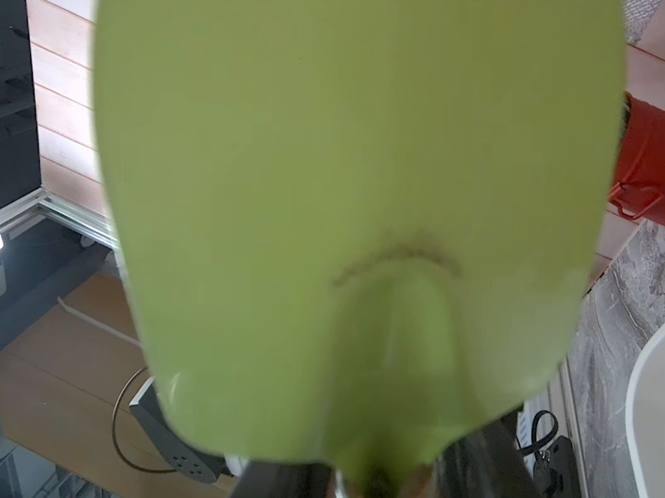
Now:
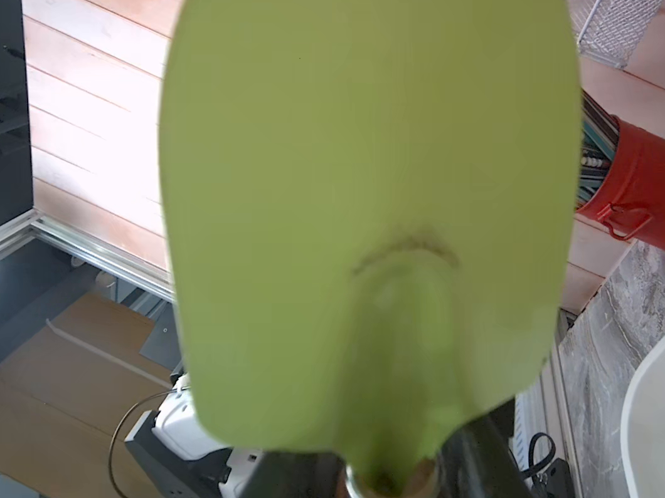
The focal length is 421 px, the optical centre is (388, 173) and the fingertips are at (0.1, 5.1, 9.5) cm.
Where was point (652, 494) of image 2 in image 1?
[657, 472]
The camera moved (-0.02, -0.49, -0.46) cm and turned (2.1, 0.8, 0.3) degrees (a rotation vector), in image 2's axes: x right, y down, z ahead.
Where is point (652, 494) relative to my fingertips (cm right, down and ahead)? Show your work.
Match in image 1: (657, 472)
Lens distortion: small
With the camera's turn undone = (657, 472) rotated by (-2.1, -0.8, -0.3) degrees = (658, 492)
Parallax in x = 658 − 652 = 6 px, too small to triangulate
Depth ≈ 25.9 cm
Right of the camera ≈ 16.4 cm
Down from the camera ≈ 18.5 cm
From the fingertips = (right, down, depth) − fingertips = (16.4, 18.5, 25.9) − (0.1, 5.1, 9.5) = (16.3, 13.4, 16.4) cm
Would the fingertips close on that exact spot? no
